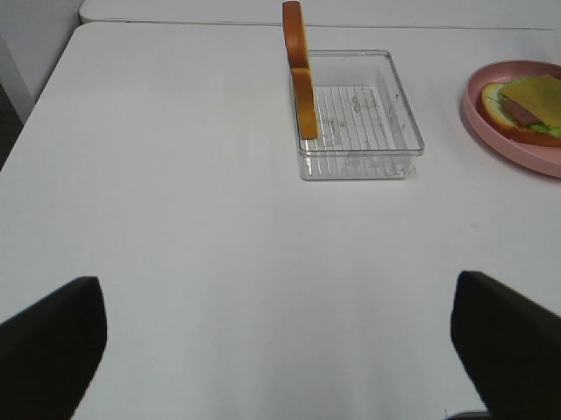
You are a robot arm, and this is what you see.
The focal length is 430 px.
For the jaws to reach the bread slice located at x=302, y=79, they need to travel 0.031 metres to the right, 0.021 metres up and 0.369 metres forward.
